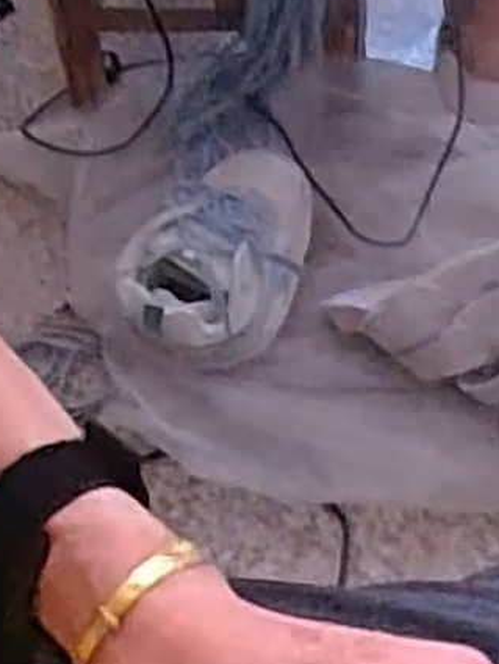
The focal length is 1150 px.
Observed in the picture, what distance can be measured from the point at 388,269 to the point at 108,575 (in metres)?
0.737

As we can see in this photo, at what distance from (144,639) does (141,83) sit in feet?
2.840

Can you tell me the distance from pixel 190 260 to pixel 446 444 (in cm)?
25.6

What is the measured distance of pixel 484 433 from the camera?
0.947 metres

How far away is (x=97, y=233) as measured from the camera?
1082 mm

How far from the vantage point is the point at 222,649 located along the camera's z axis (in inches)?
12.20

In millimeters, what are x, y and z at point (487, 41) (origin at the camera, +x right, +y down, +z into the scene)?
(226, -277, 1060)

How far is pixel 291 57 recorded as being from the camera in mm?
1064

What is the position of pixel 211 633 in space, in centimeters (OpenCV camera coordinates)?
(-0.9, 7.7, 31.5)

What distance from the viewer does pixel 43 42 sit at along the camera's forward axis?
1189mm

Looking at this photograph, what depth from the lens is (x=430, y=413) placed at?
96.0 cm

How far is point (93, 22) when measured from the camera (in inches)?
42.23

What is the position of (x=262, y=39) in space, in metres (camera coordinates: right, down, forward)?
(0.010, -0.274, 1.060)

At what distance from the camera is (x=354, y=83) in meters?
1.048

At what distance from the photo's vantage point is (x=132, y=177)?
108.9 centimetres
